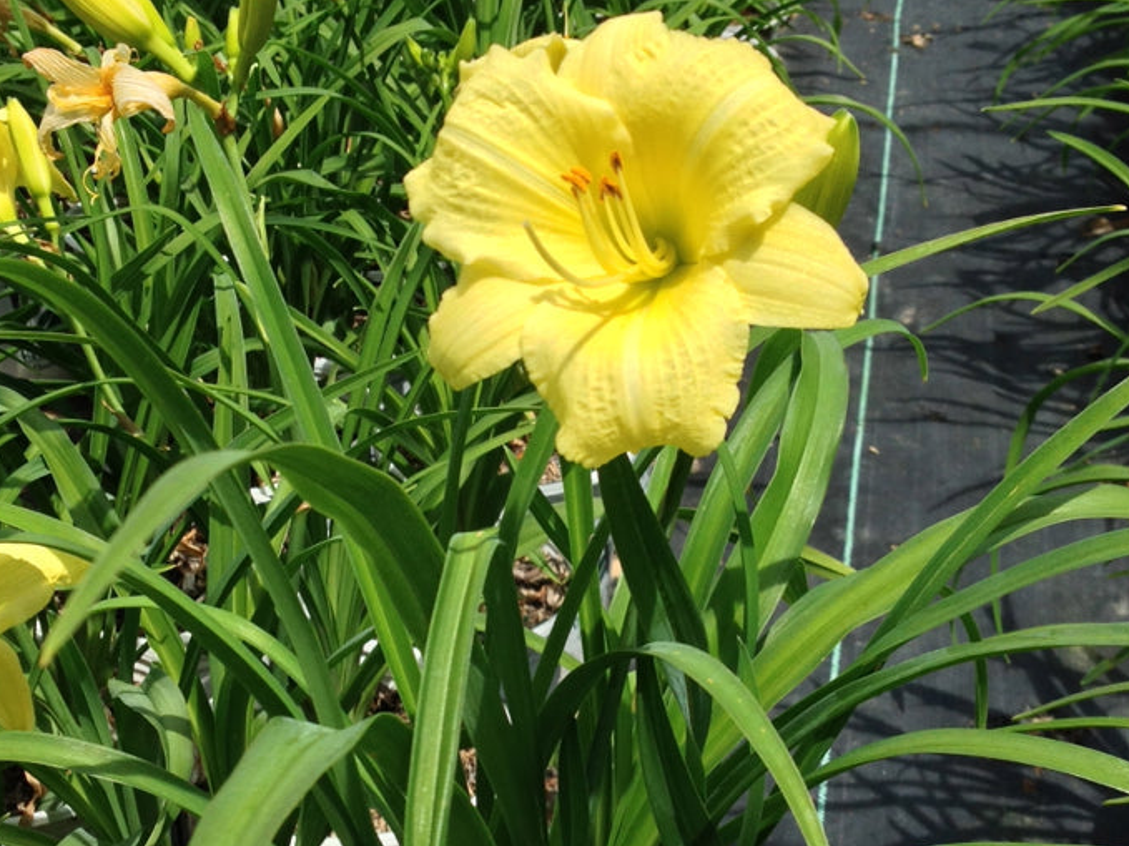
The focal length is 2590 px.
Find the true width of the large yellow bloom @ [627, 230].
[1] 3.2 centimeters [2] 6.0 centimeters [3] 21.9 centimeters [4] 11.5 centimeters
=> [4]
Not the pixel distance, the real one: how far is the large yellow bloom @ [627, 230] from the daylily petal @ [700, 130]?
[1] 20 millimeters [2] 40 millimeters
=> [2]
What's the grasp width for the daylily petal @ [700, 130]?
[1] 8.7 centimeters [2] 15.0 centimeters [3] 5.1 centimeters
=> [3]
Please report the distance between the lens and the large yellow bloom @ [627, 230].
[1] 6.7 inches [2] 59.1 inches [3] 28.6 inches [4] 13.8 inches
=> [3]
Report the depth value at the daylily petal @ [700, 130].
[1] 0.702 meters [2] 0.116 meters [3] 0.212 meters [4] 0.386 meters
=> [1]
